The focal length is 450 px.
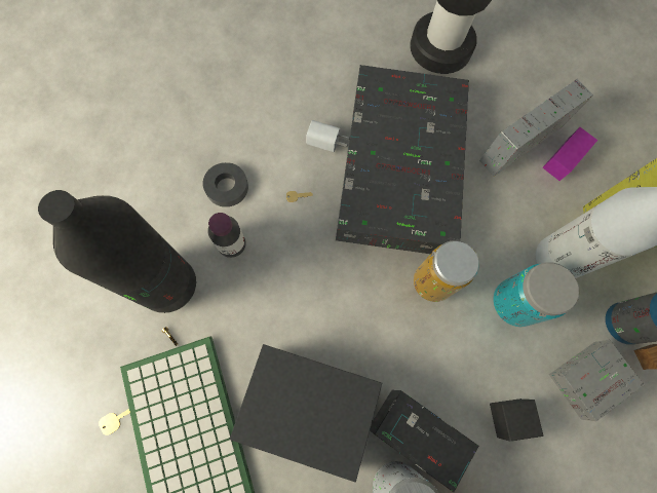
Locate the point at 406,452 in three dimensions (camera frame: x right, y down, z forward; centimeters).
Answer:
(9.6, 25.5, 56.1)

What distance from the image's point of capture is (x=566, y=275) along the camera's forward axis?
59.2 centimetres

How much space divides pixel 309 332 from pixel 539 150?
1.631ft

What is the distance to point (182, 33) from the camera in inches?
32.21

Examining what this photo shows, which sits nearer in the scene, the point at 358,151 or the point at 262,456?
the point at 262,456

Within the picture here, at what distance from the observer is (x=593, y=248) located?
1.914 feet

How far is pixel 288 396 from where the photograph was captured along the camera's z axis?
0.55 metres

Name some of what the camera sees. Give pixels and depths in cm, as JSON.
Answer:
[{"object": "box", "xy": [596, 380], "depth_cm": 62.9}, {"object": "jar", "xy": [447, 271], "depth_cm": 57.8}]

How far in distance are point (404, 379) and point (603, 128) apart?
1.837 feet

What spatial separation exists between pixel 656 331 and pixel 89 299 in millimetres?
794

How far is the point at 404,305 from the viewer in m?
0.69

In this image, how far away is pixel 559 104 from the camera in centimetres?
69.4

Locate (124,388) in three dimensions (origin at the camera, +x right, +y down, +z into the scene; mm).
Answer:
(-287, 200, 638)

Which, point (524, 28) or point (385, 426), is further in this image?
point (524, 28)

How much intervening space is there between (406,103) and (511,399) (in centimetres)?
47.8

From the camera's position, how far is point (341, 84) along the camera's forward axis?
799 mm

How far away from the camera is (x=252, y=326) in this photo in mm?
670

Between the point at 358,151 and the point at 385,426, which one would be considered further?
the point at 358,151
